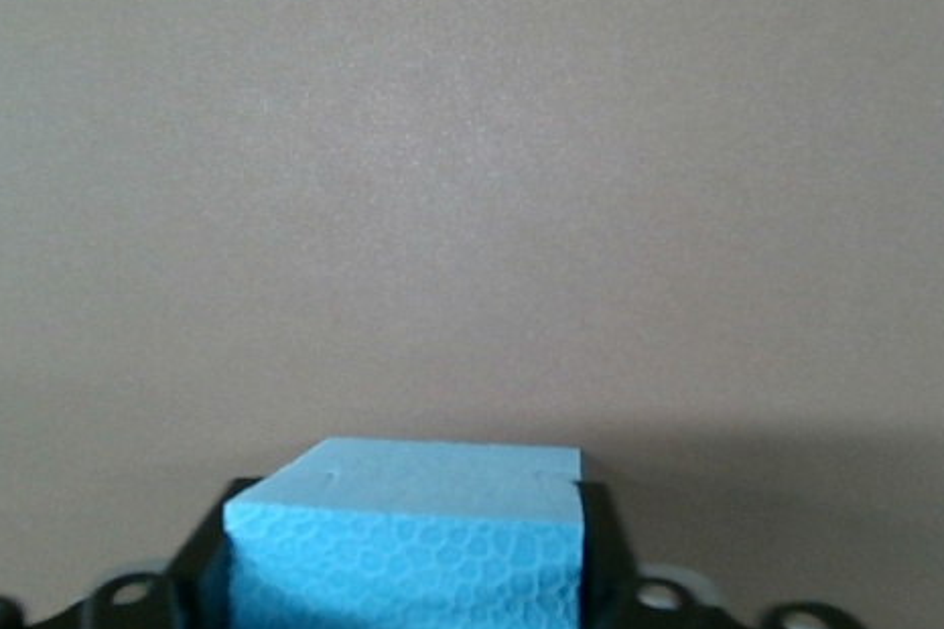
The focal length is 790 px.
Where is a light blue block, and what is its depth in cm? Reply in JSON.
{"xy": [405, 573], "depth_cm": 12.4}
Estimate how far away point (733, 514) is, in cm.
17.3
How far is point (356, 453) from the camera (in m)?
0.171
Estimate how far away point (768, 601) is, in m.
0.171
